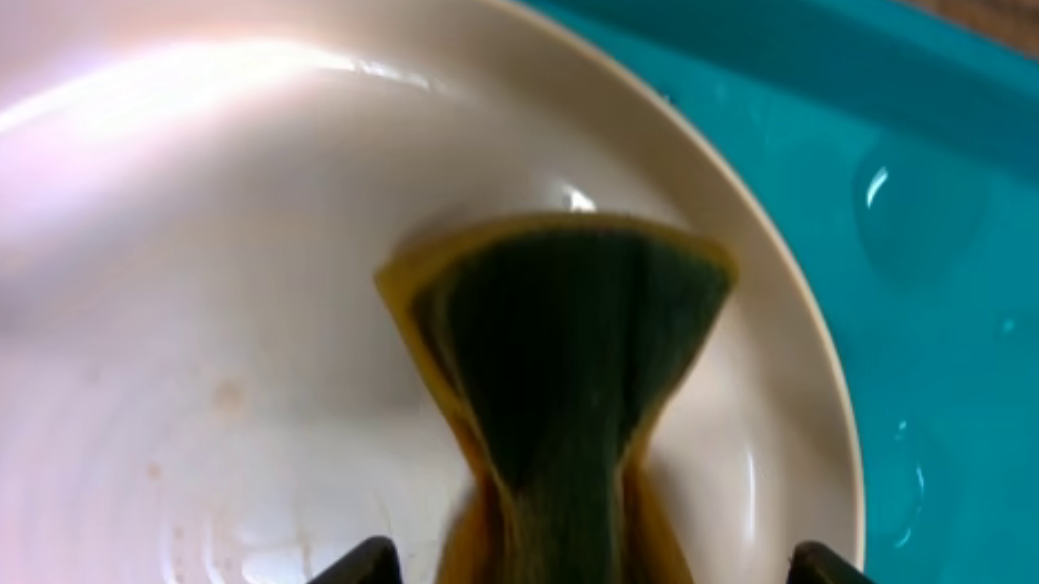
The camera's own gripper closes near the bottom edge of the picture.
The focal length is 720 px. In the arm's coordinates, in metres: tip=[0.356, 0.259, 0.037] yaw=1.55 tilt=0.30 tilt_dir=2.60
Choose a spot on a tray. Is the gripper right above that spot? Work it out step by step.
Tray: at (1037, 238)
Going straight down, the gripper lands at: (558, 469)
Error right in the image ~ 0.093 m
Error up in the image ~ 0.042 m
Image right, in the arm's axes = (cos(yaw), sin(yaw)) = (cos(1.55), sin(1.55)) = (0.021, 1.000)
Image up, in the arm's axes = (-sin(yaw), cos(yaw)) = (-1.000, 0.021)
Move = error right * image right + error up * image up = 0.093 * (0.021, 1.000) + 0.042 * (-1.000, 0.021) = (-0.040, 0.094) m
Target = tip + move = (0.356, 0.259) + (-0.040, 0.094) = (0.316, 0.353) m
Distance to move = sqrt((-0.040)**2 + 0.094**2) = 0.102 m
Lined up (within 0.02 m)? 0.102 >= 0.02, so no
